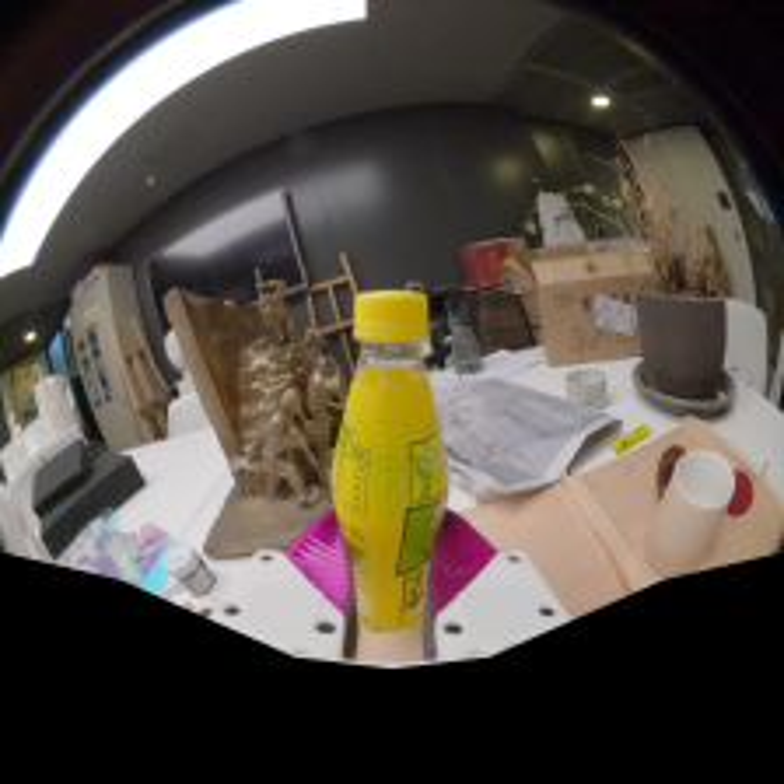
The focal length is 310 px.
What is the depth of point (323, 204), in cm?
205.3
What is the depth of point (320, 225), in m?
2.104
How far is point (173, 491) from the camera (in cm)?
59.1
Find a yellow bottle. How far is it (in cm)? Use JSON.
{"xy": [390, 484], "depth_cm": 10.5}
